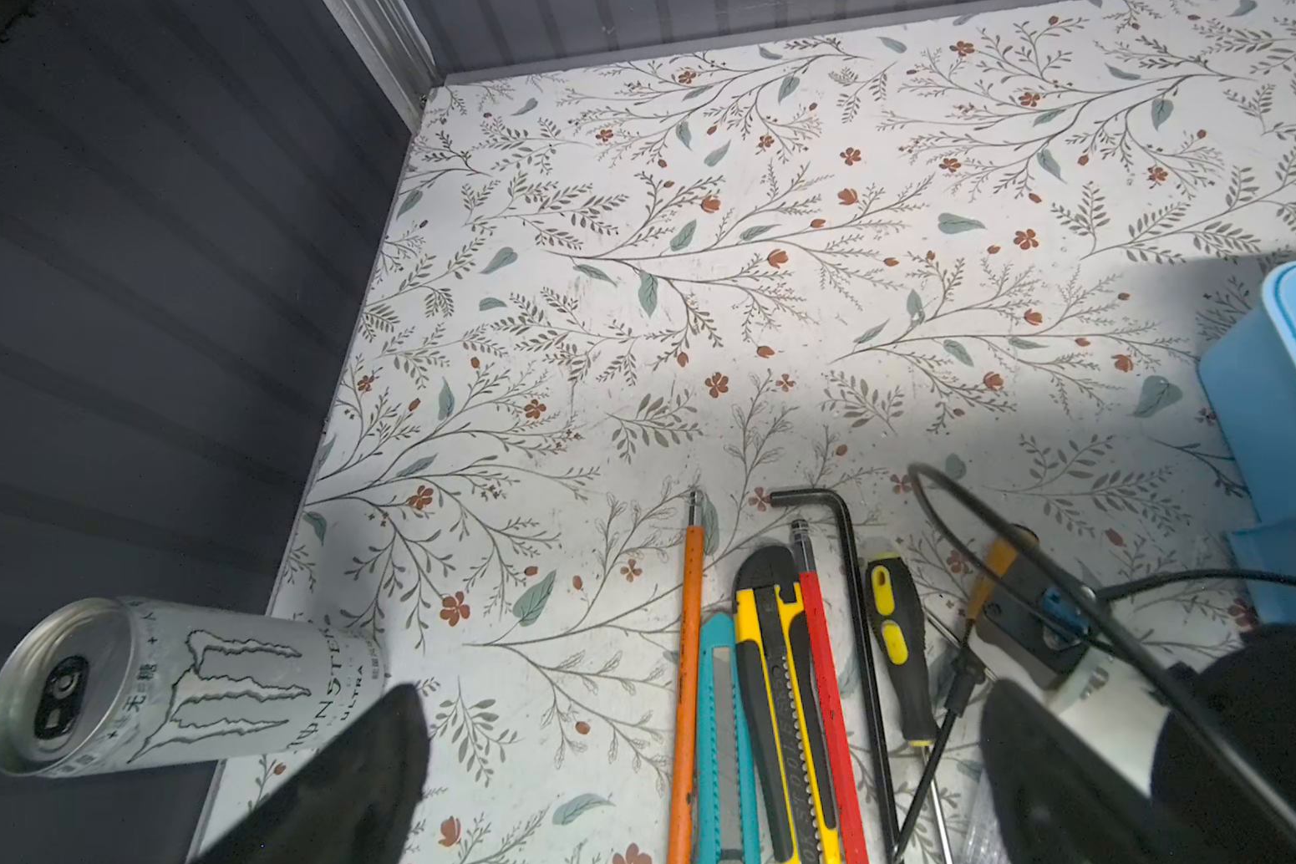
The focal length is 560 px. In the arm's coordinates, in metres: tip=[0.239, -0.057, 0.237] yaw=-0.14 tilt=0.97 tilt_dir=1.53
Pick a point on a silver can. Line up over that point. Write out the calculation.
Silver can: pixel (134, 683)
Going straight down, the gripper lands at: (759, 719)
Gap right in the image ~ -0.216 m
Gap up in the image ~ 0.013 m
Image right, in the arm's axes = (cos(yaw), sin(yaw)) = (cos(-0.14), sin(-0.14)) = (0.990, -0.140)
Image up, in the arm's axes = (-sin(yaw), cos(yaw)) = (0.140, 0.990)
Move = gap right * image right + gap up * image up = -0.216 * (0.990, -0.140) + 0.013 * (0.140, 0.990) = (-0.212, 0.043) m
Target = tip + move = (0.239, -0.057) + (-0.212, 0.043) = (0.027, -0.014) m
Distance to move = sqrt((-0.212)**2 + 0.043**2) = 0.216 m
Lined up to begin with (within 0.02 m)? 0.216 >= 0.02, so no
